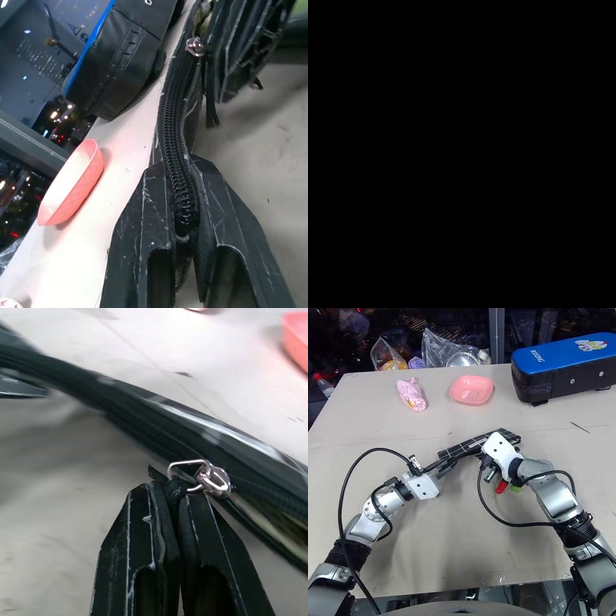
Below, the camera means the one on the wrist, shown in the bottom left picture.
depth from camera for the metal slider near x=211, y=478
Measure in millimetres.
87 mm

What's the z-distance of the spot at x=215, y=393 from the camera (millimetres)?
230 mm

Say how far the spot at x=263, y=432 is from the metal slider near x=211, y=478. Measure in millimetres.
146 mm

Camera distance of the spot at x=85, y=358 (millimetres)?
222 mm

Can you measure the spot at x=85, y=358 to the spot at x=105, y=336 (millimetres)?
46 mm

